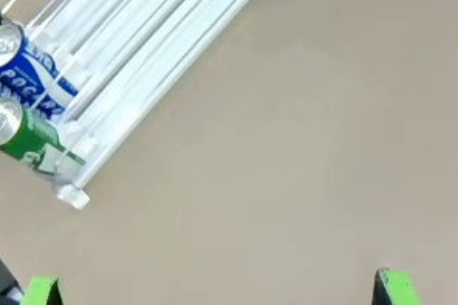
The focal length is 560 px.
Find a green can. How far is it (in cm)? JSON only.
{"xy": [11, 129], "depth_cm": 51.7}
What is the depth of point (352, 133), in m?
0.573
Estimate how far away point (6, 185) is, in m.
0.667
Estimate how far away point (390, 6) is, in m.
0.616
